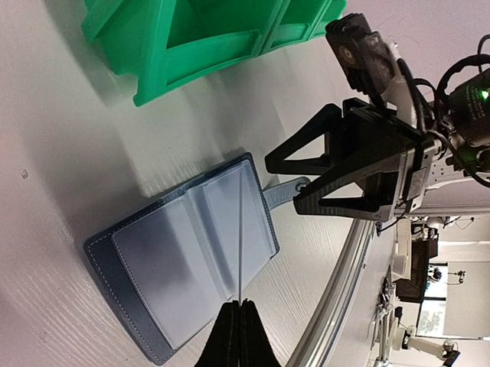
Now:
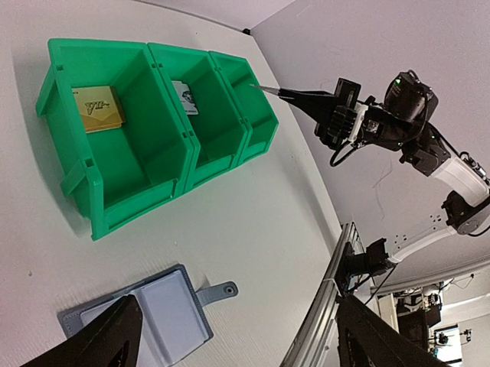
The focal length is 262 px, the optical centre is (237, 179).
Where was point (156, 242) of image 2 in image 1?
[218, 119]
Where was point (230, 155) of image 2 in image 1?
[304, 24]
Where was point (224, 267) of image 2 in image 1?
hidden
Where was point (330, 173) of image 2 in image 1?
hidden
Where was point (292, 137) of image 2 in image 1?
hidden
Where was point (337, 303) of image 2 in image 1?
[373, 218]
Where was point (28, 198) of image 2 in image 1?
[26, 49]
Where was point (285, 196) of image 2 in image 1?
[339, 90]
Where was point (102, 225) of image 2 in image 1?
[157, 77]
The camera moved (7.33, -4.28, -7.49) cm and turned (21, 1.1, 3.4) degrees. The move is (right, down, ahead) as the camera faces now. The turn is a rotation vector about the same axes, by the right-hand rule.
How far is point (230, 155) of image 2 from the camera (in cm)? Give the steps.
Same point in image 1: (304, 24)
Lens distortion: too large to triangulate
Estimated depth ≈ 37.6 cm
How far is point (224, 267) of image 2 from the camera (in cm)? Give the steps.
Same point in image 1: hidden, so can't triangulate
Estimated depth ≈ 35.5 cm
